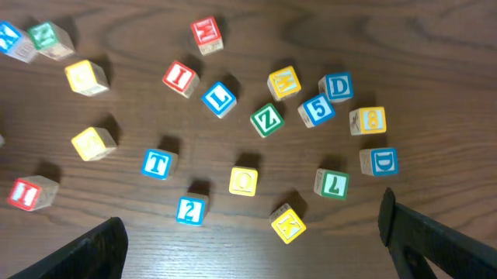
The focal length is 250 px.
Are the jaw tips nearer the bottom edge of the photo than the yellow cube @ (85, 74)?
Yes.
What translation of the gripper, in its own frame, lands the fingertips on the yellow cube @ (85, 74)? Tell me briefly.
It's 19cm left, 2cm up and 22cm forward.
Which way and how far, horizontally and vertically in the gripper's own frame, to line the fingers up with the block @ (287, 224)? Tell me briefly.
It's 5cm right and 14cm down in the gripper's frame.
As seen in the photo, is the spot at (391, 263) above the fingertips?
No.
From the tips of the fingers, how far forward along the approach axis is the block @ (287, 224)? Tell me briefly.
About 15cm along the axis.
